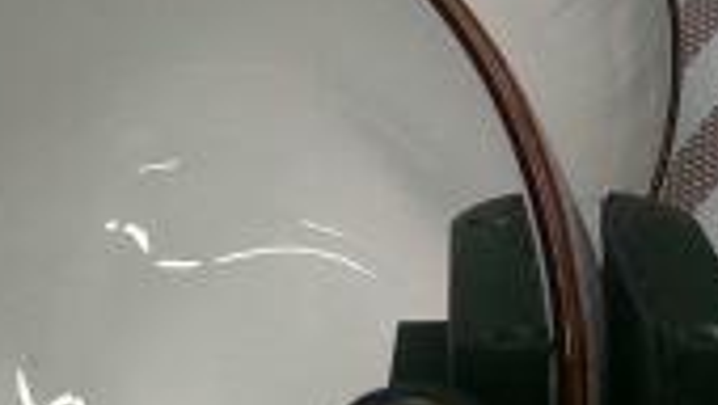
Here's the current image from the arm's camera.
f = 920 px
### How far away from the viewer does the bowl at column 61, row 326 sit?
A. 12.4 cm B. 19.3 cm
B

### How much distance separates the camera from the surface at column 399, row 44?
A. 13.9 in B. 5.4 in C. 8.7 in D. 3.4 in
B

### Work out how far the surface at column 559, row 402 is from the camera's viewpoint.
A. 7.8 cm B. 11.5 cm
A

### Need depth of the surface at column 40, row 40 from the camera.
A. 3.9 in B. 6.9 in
B

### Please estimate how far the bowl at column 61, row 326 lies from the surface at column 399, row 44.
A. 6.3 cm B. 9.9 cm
B

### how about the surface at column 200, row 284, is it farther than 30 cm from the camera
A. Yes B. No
B

